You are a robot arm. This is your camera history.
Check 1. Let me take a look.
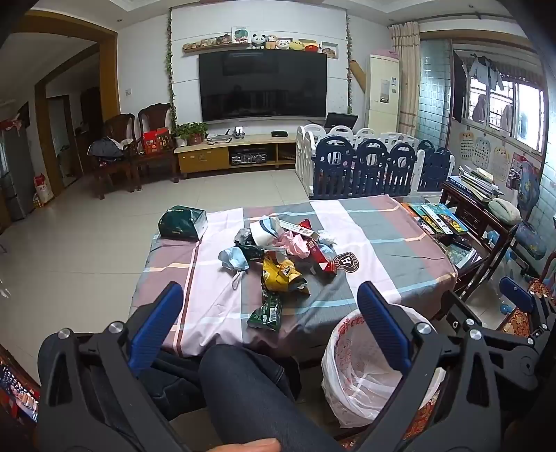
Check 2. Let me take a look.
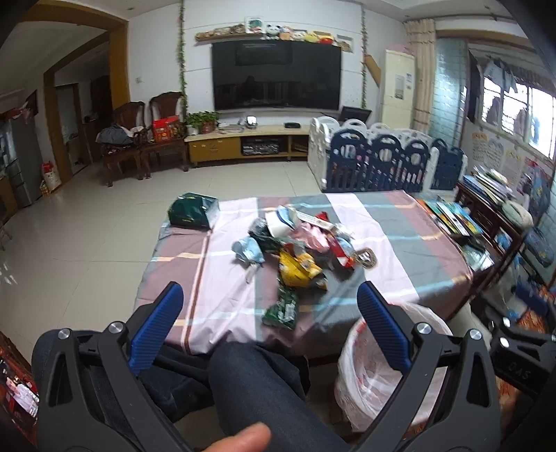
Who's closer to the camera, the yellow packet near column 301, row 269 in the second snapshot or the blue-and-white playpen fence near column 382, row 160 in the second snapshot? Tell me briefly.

The yellow packet is closest.

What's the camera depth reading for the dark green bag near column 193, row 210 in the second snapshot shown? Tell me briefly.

Around 0.64 m.

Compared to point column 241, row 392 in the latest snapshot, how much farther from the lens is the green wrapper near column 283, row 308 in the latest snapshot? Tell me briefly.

Approximately 0.16 m.

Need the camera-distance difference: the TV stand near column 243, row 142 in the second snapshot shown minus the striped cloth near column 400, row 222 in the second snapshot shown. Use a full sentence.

The TV stand near column 243, row 142 in the second snapshot shown sits 1.72 m further back.

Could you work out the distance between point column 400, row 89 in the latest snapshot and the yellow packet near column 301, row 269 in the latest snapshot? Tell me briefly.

Best guess: 2.93 m.

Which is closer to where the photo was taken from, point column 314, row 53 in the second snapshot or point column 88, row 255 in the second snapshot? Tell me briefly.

Point column 88, row 255 in the second snapshot, it seems.

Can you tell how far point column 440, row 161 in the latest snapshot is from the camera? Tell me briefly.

About 1.65 m from the camera.

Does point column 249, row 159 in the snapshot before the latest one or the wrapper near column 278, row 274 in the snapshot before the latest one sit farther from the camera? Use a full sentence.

I think point column 249, row 159 in the snapshot before the latest one.

